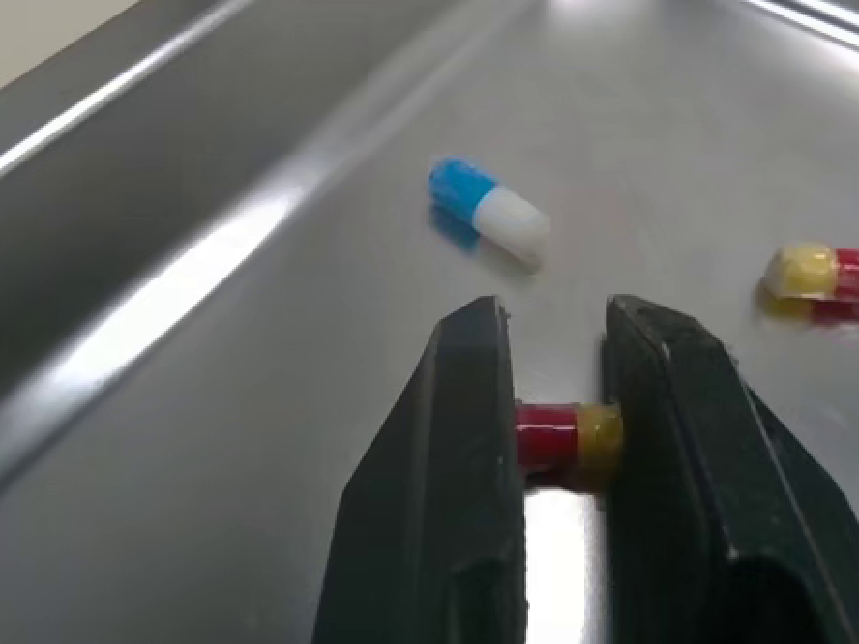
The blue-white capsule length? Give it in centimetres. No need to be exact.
2 centimeters
